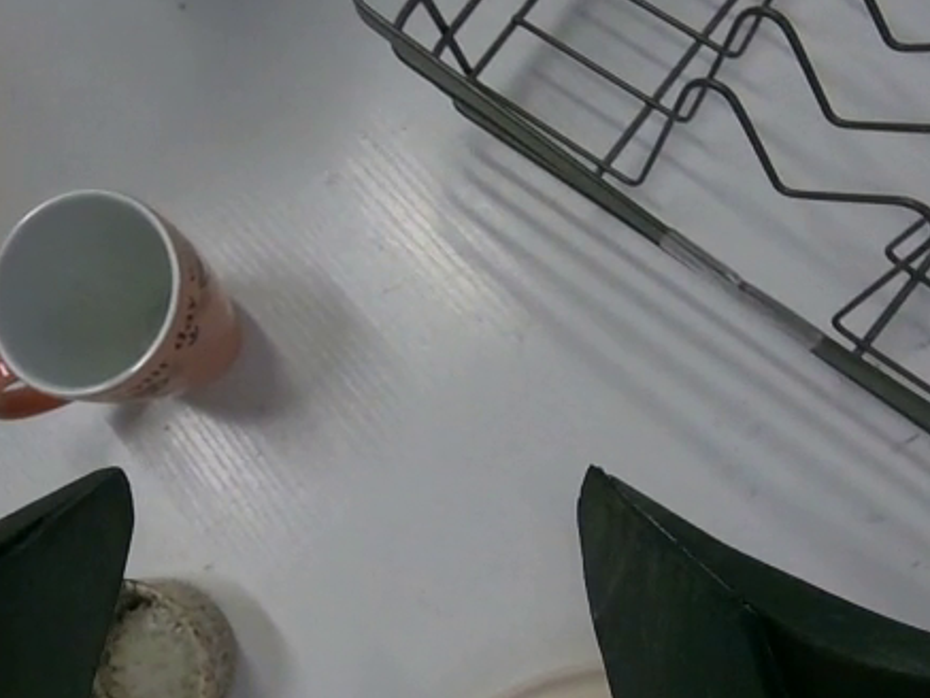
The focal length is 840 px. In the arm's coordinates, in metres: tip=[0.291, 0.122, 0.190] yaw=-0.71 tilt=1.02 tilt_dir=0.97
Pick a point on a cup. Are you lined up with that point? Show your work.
Cup: pixel (111, 311)
Going straight down, the gripper lands at: (454, 497)
Error right in the image ~ -0.121 m
Error up in the image ~ 0.067 m
Image right, in the arm's axes = (cos(yaw), sin(yaw)) = (cos(-0.71), sin(-0.71)) = (0.758, -0.652)
Image up, in the arm's axes = (-sin(yaw), cos(yaw)) = (0.652, 0.758)
Move = error right * image right + error up * image up = -0.121 * (0.758, -0.652) + 0.067 * (0.652, 0.758) = (-0.048, 0.130) m
New position = tip + move = (0.291, 0.122) + (-0.048, 0.130) = (0.243, 0.252) m
Length of the move = sqrt((-0.048)**2 + 0.130**2) = 0.139 m
Lined up (within 0.02 m)? 0.139 >= 0.02, so no
